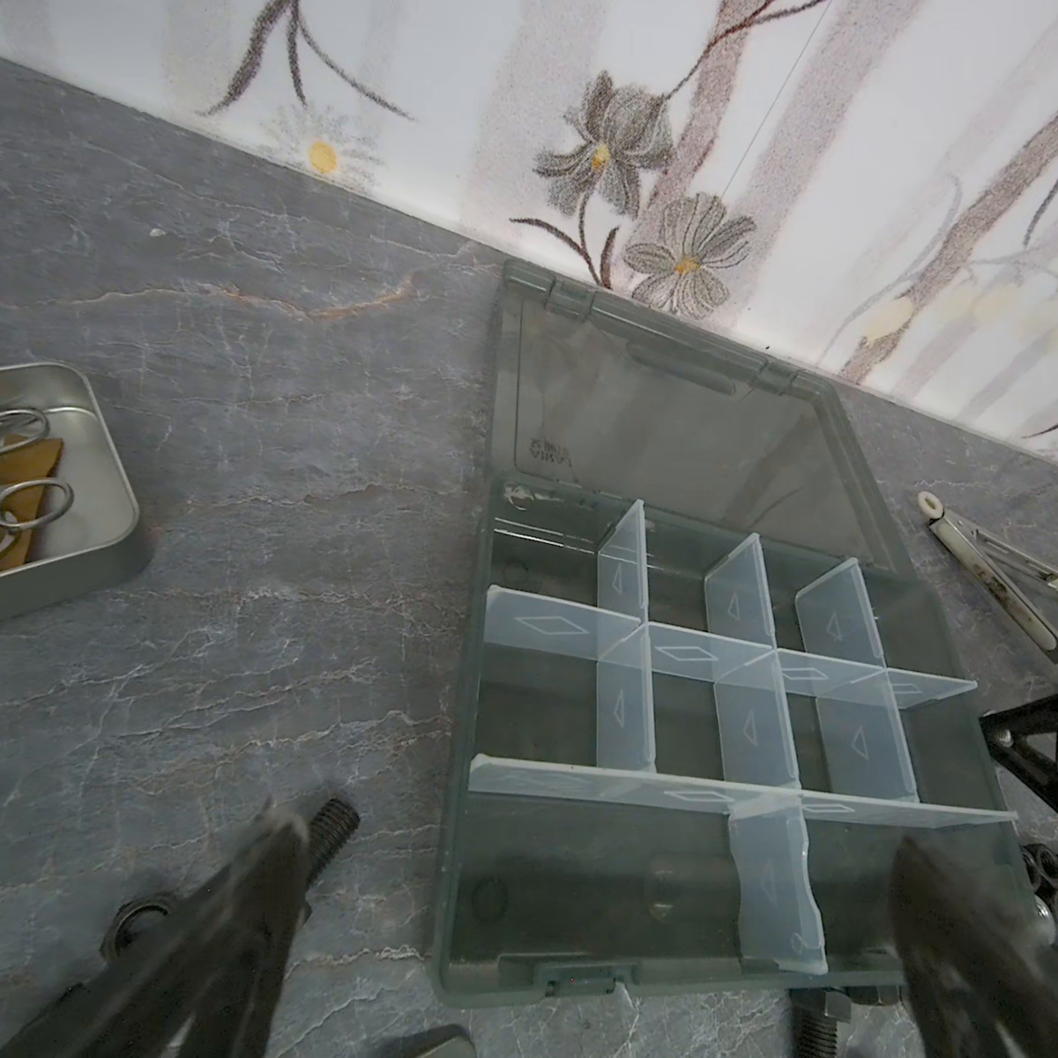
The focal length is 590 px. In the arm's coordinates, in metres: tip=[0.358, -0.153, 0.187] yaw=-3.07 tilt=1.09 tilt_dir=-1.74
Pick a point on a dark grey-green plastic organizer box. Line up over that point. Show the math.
Dark grey-green plastic organizer box: at (717, 725)
Where the gripper would land: (398, 908)
Offset right in the image ~ 0.156 m
Offset up in the image ~ 0.080 m
Image right, in the arm's axes = (cos(yaw), sin(yaw)) = (cos(-3.07), sin(-3.07)) = (-0.997, -0.072)
Image up, in the arm's axes = (-sin(yaw), cos(yaw)) = (0.072, -0.997)
Move = offset right * image right + offset up * image up = 0.156 * (-0.997, -0.072) + 0.080 * (0.072, -0.997) = (-0.150, -0.091) m
Goal = tip + move = (0.358, -0.153) + (-0.150, -0.091) = (0.208, -0.244) m
Distance to move = sqrt((-0.150)**2 + (-0.091)**2) = 0.175 m
Already lined up (within 0.02 m)? 0.175 >= 0.02, so no
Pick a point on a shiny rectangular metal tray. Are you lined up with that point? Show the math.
Shiny rectangular metal tray: at (93, 545)
Where the gripper would land: (398, 908)
Offset right in the image ~ -0.142 m
Offset up in the image ~ 0.118 m
Image right, in the arm's axes = (cos(yaw), sin(yaw)) = (cos(-3.07), sin(-3.07)) = (-0.997, -0.072)
Image up, in the arm's axes = (-sin(yaw), cos(yaw)) = (0.072, -0.997)
Move = offset right * image right + offset up * image up = -0.142 * (-0.997, -0.072) + 0.118 * (0.072, -0.997) = (0.150, -0.107) m
Goal = tip + move = (0.358, -0.153) + (0.150, -0.107) = (0.508, -0.260) m
Distance to move = sqrt(0.150**2 + (-0.107)**2) = 0.184 m
Lined up (within 0.02 m)? 0.184 >= 0.02, so no
